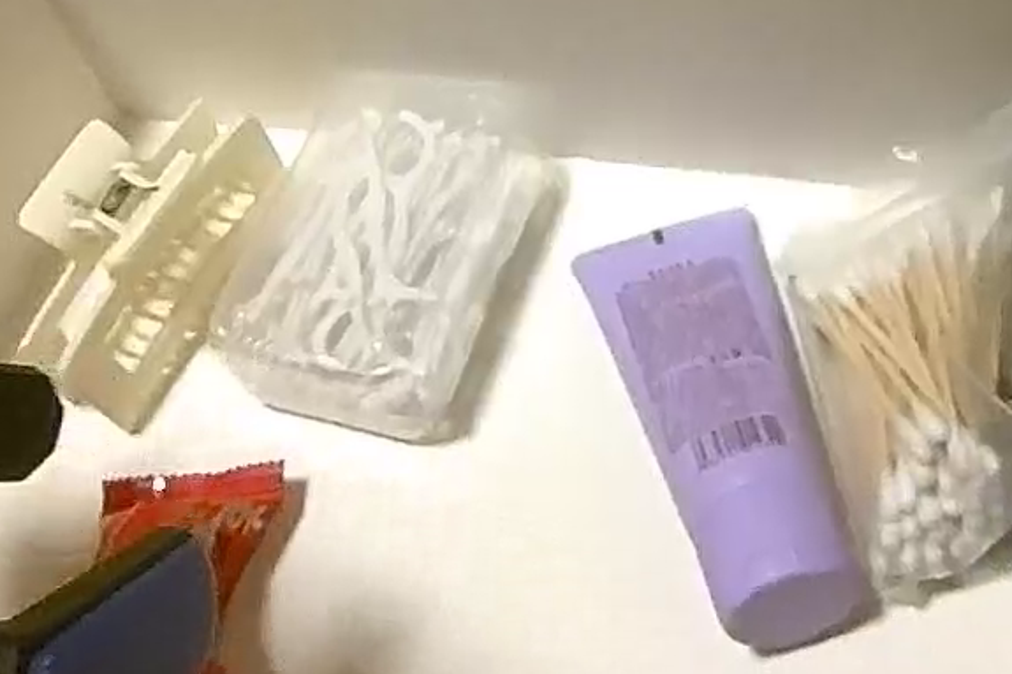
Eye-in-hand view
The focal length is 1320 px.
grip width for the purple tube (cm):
3.3
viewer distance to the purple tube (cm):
29.7
